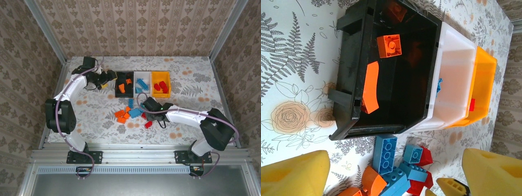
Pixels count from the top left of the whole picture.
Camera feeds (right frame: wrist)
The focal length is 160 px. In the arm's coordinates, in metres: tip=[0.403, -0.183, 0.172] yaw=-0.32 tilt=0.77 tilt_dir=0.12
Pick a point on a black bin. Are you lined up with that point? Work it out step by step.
Black bin: at (348, 73)
Spot straight below the gripper: (318, 112)
Offset right in the picture ≈ 0.025 m
Offset up in the picture ≈ 0.049 m
Picture right, in the arm's axes = (cos(yaw), sin(yaw)) = (cos(-0.32), sin(-0.32)) = (0.949, -0.315)
Picture up, in the arm's axes = (-sin(yaw), cos(yaw)) = (0.315, 0.949)
Move = offset right × picture right + offset up × picture up = 0.025 × (0.949, -0.315) + 0.049 × (0.315, 0.949) = (0.039, 0.039) m
Target = tip + move = (0.403, -0.183) + (0.039, 0.039) = (0.442, -0.144) m
Length of the move = √(0.039² + 0.039²) = 0.055 m
Lined up (within 0.02 m)? 0.055 ≥ 0.02, so no
